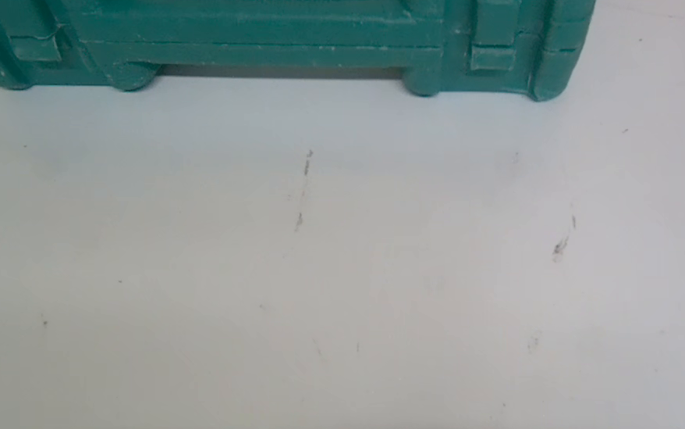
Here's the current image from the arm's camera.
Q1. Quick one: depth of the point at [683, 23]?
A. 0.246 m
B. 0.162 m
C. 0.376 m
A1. A.

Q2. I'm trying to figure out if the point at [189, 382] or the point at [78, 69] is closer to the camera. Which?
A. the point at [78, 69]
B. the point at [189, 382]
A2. B.

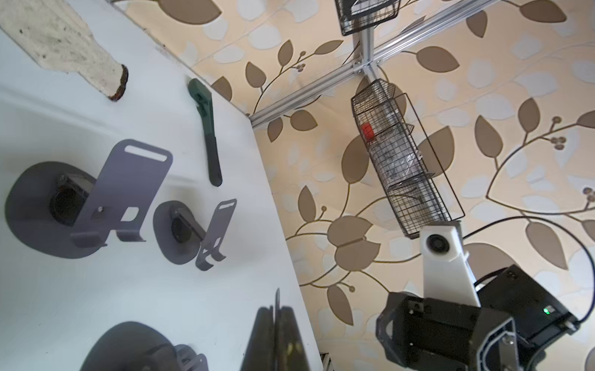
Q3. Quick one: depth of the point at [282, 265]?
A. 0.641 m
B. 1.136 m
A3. A.

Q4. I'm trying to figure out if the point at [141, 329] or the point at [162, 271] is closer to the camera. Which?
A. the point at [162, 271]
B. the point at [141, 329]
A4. B.

